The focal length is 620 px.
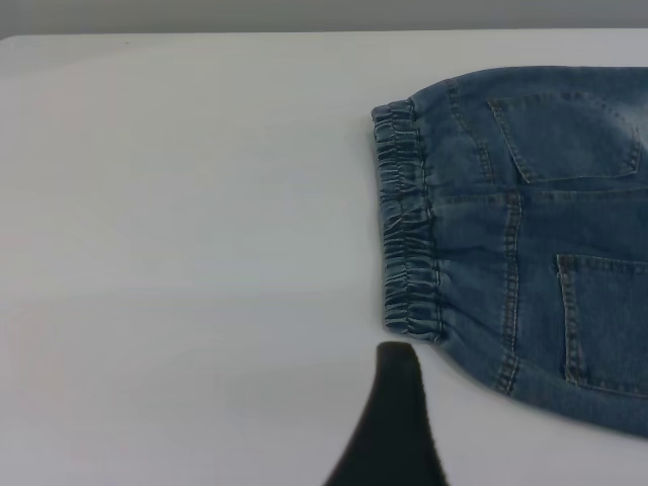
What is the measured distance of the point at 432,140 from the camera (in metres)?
0.584

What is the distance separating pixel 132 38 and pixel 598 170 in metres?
0.514

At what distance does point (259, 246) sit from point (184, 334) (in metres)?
0.100

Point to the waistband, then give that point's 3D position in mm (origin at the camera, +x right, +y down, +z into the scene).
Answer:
(409, 234), at (65, -13, 516)

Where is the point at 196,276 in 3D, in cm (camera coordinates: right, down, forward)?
(-11.1, 2.2, 51.3)

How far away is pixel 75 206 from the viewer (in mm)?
558

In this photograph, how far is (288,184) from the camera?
1.889 feet

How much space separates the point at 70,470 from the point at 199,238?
0.675 feet

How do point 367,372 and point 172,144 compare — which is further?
point 172,144

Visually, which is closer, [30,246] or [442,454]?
[442,454]

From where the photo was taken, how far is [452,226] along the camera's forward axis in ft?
1.678

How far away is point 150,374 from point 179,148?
9.34 inches

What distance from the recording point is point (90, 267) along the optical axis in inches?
20.40

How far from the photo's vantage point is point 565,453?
430 millimetres

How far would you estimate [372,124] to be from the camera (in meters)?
0.626

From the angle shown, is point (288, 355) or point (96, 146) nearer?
point (288, 355)

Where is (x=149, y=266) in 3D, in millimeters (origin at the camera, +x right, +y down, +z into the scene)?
(-152, 14, 519)

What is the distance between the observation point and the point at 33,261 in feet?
1.713
